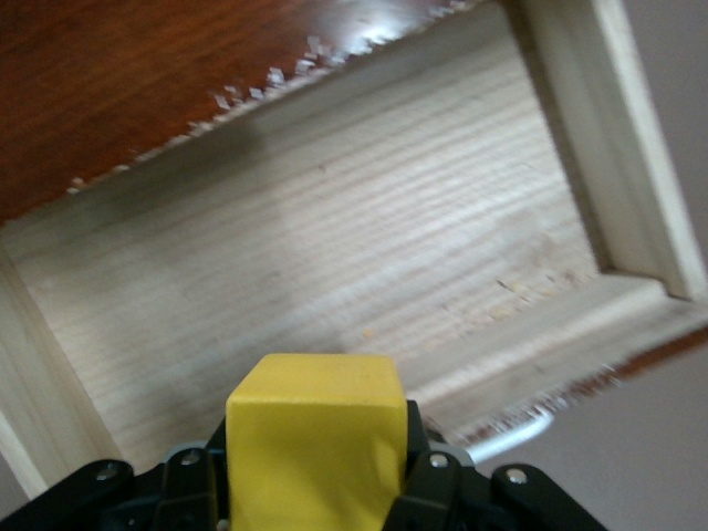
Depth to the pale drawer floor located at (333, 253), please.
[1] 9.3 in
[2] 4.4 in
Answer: [1] 9.3 in
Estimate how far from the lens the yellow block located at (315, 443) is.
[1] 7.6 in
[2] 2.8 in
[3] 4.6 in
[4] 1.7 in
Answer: [3] 4.6 in
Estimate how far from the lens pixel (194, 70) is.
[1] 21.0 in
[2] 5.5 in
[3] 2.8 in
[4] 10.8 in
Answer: [2] 5.5 in
